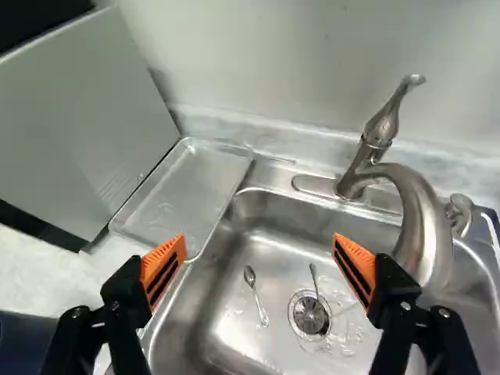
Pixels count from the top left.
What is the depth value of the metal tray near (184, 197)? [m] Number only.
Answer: 0.464
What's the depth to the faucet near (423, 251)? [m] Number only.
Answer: 0.179
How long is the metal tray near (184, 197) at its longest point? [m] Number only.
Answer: 0.318
